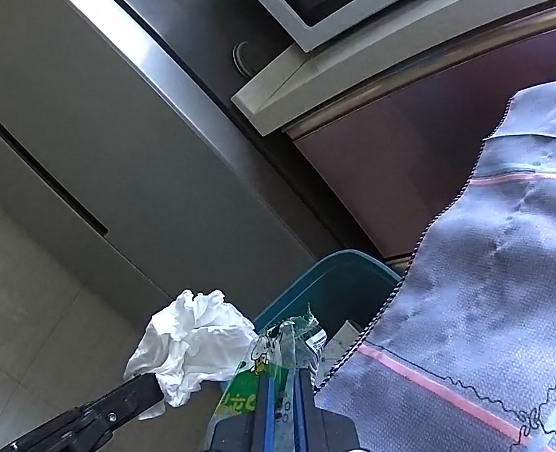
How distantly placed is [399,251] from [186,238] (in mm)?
410

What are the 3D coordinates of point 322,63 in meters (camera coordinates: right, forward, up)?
(0.069, 0.595, 0.260)

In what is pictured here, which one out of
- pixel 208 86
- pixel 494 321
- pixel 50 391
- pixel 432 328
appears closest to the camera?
pixel 494 321

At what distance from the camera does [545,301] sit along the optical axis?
0.507 feet

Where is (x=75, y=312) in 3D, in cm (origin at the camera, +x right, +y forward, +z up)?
(-71.4, 124.6, -28.3)

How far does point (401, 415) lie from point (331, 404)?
0.047 meters

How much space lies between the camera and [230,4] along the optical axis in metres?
0.718

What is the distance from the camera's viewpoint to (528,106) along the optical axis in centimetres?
26.7

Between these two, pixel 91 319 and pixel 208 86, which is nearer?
pixel 208 86

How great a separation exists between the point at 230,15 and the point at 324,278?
0.568 m

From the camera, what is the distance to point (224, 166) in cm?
60.4

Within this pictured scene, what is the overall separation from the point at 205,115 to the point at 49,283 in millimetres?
987

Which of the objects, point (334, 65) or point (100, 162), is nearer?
point (334, 65)

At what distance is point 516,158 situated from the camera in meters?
0.234

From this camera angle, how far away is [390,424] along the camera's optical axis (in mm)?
167

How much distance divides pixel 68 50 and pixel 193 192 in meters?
0.334

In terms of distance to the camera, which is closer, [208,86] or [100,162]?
[208,86]

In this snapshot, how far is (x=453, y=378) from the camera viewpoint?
158 mm

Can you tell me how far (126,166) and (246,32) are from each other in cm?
34.7

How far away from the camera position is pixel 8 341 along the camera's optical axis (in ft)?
3.466

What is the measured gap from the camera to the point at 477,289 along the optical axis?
7.56 inches

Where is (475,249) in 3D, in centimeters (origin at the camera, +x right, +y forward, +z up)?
(11.2, 20.6, -1.0)

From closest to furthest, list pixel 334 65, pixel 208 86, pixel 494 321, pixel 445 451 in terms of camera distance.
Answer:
pixel 445 451 → pixel 494 321 → pixel 334 65 → pixel 208 86
